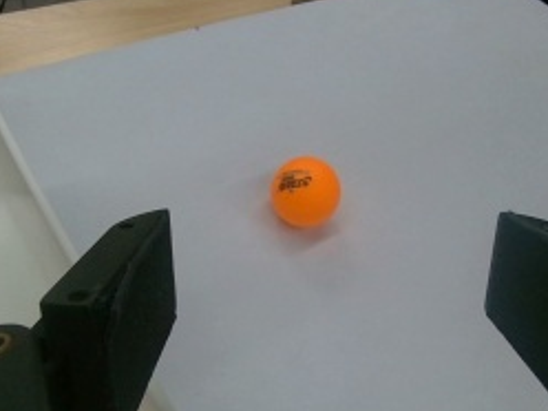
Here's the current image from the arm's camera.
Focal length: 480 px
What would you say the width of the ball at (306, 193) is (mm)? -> Roughly 38 mm.
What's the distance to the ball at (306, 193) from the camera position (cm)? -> Looks like 25.9 cm.
